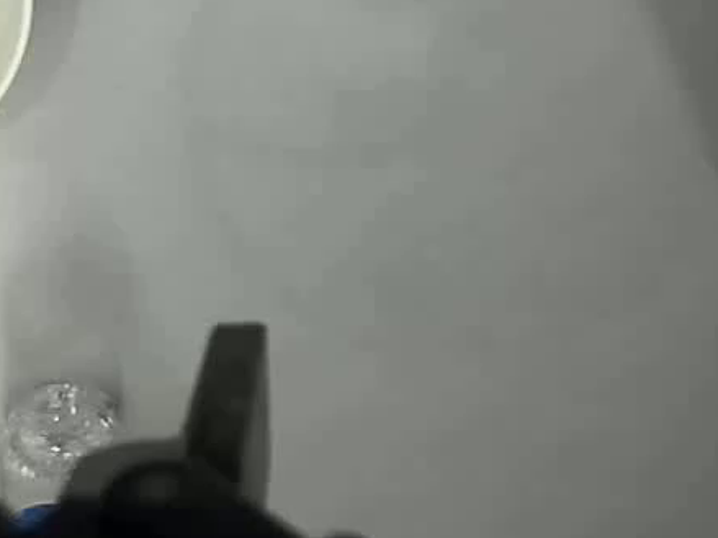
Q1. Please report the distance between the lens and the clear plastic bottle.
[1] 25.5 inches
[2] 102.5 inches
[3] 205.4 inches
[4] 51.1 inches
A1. 1

